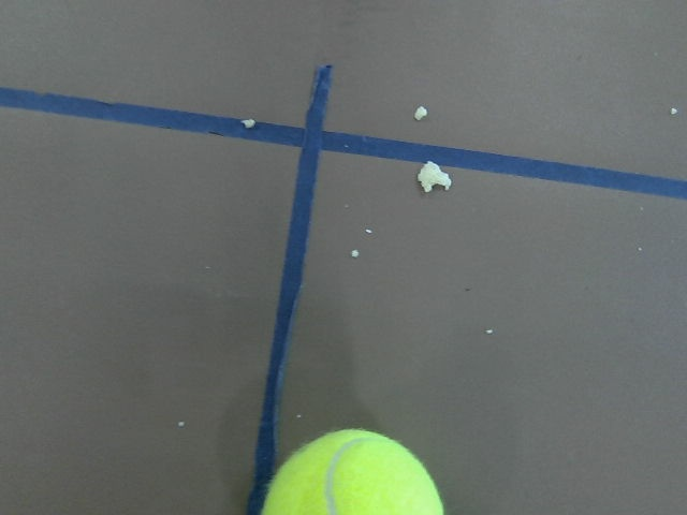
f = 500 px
> Roughly how far is the point at 483,491 from the point at 156,134 in the actual scene?
23.0 cm
> Tell me how far into the scene the point at 483,491 sits, measured from the camera.
22.9 cm
> What's the depth to the point at 83,333?
23.0 cm
> Tell me the distance between the camera and the point at 56,347.
22.8 cm
> What's the depth to the point at 176,267?
23.6 cm
> How much is the distance from the point at 119,310 to the point at 176,267?
3.2 cm
> Q: distance between the point at 83,333 and the point at 511,83?
24.5 cm
